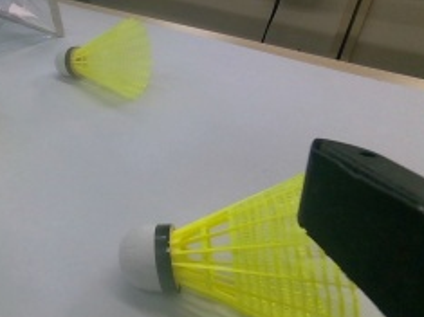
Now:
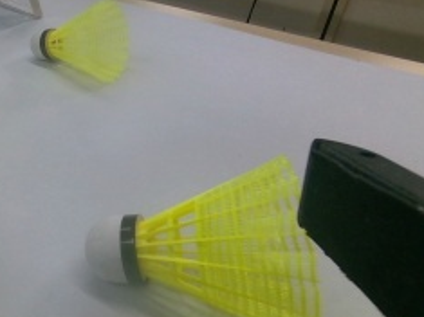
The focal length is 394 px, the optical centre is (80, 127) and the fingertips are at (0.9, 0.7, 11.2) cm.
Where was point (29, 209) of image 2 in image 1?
[60, 219]
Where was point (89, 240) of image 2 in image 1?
[122, 248]
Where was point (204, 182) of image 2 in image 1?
[232, 196]
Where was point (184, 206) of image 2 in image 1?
[217, 216]
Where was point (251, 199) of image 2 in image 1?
[285, 208]
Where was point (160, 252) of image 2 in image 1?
[194, 260]
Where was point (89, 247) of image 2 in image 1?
[123, 255]
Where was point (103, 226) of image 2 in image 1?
[136, 234]
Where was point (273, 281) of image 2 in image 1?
[310, 288]
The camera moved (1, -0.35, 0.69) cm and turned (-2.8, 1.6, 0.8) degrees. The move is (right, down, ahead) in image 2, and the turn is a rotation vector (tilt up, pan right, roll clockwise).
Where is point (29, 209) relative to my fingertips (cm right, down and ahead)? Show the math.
Same point in image 1: (60, 219)
Lens distortion: small
Without the rotation = (60, 219) rotated by (2.8, -1.6, -0.8) degrees = (50, 199)
Parallax in x = 50 - 29 = 21 px
Pixels from centre = 50 - 80 = -30 px
Depth = (focal length × move right - pixels from centre × move ahead) / parallax = (394 × 1 - (-30) × 0.69) / 21 = (394 - (-20.7)) / 21 = 414.7 / 21 = 19.7 cm
Right of the camera = (x - centre x) × depth / focal length = (29 - 80) × 19.7 / 394 = -2.5 cm
Down from the camera = (y - centre y) × depth / focal length = (209 - 127) × 19.7 / 394 = 4.1 cm
Offset = (right, down, depth) - fingertips = (-2.5, 4.1, 19.7) - (0.9, 0.7, 11.2) = (-3.4, 3.4, 8.5) cm
Would the fingertips close on that exact spot? no
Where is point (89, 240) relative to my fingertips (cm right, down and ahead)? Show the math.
Same point in image 1: (122, 248)
Lens distortion: small
Without the rotation = (122, 248) rotated by (2.8, -1.6, -0.8) degrees = (112, 226)
Parallax in x = 112 - 89 = 23 px
Pixels from centre = 112 - 80 = 32 px
Depth = (focal length × move right - pixels from centre × move ahead) / parallax = (394 × 1 - 32 × 0.69) / 23 = (394 - 22.08) / 23 = 371.92 / 23 = 16.2 cm
Right of the camera = (x - centre x) × depth / focal length = (89 - 80) × 16.2 / 394 = 0.4 cm
Down from the camera = (y - centre y) × depth / focal length = (240 - 127) × 16.2 / 394 = 4.6 cm
Offset = (right, down, depth) - fingertips = (0.4, 4.6, 16.2) - (0.9, 0.7, 11.2) = (-0.5, 3.9, 5.0) cm
Would the fingertips close on that exact spot? no
